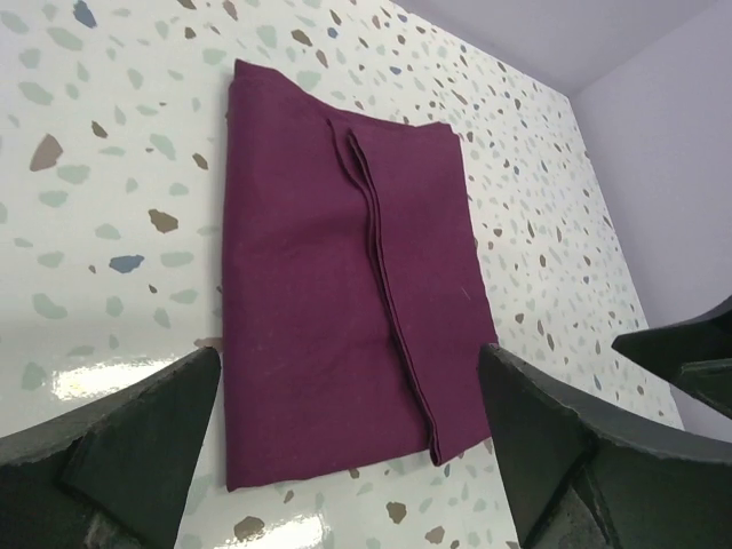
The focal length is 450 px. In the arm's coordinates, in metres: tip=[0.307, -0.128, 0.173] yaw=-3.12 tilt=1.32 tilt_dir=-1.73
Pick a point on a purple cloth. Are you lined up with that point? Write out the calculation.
Purple cloth: pixel (357, 313)
Spot straight below the gripper: (198, 408)
Gap right in the image ≈ 0.101 m
Gap up in the image ≈ 0.076 m
Image right, in the arm's axes = (cos(yaw), sin(yaw)) = (cos(-3.12), sin(-3.12)) = (-1.000, -0.022)
Image up, in the arm's axes = (-sin(yaw), cos(yaw)) = (0.022, -1.000)
Move = gap right · image right + gap up · image up = 0.101 · (-1.000, -0.022) + 0.076 · (0.022, -1.000) = (-0.099, -0.078) m
Goal = tip + move = (0.307, -0.128) + (-0.099, -0.078) = (0.208, -0.206) m
Length of the move = √((-0.099)² + (-0.078)²) = 0.126 m
Lined up (within 0.02 m)? 0.126 ≥ 0.02, so no
